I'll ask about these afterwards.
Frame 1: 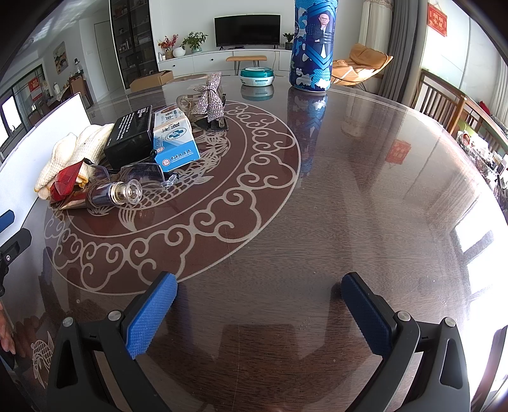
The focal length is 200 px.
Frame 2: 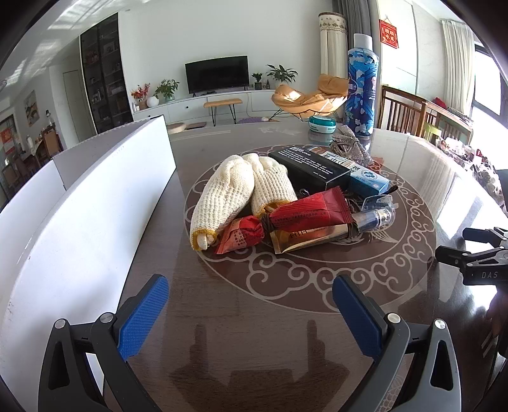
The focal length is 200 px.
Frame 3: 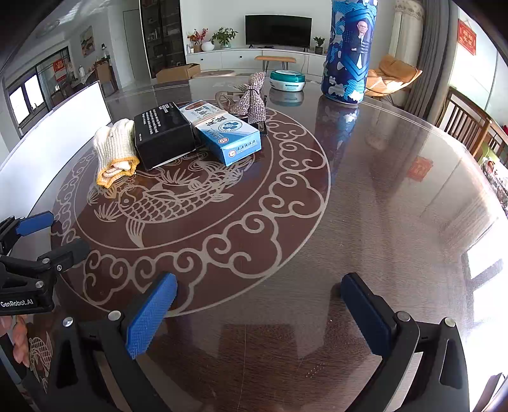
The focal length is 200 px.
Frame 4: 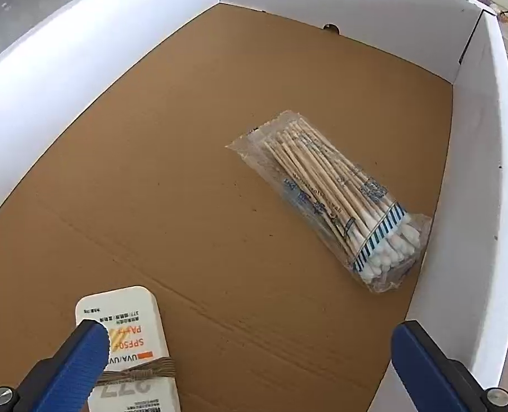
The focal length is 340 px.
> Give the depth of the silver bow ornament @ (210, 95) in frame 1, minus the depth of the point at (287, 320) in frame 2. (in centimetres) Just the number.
6.1
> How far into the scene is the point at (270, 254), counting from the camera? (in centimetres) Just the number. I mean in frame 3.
12.7
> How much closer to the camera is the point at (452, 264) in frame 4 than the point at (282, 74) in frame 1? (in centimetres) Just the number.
192.0
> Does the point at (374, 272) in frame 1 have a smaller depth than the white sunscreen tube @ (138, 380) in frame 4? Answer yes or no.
Yes
